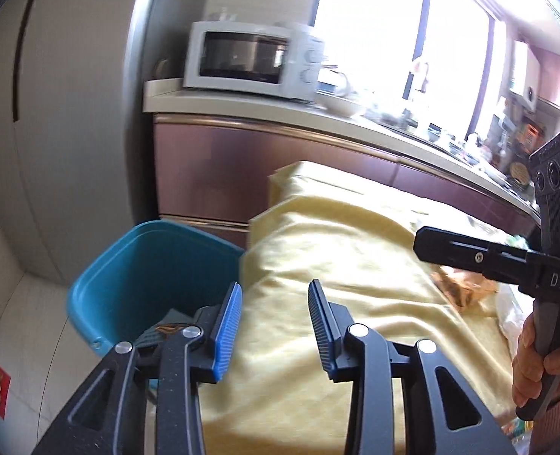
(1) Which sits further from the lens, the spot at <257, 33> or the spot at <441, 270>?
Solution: the spot at <257, 33>
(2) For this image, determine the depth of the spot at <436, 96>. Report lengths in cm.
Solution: about 112.4 centimeters
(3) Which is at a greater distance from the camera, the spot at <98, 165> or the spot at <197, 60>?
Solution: the spot at <197, 60>
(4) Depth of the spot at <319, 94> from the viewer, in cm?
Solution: about 67.9 centimeters
